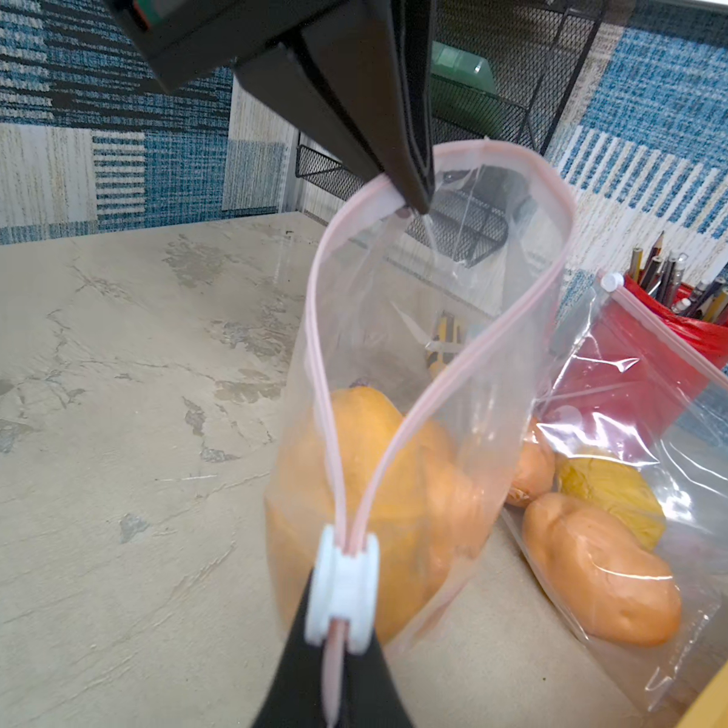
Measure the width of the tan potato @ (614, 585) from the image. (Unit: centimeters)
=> 5.7 centimeters
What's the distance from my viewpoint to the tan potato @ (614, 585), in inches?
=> 9.1 inches
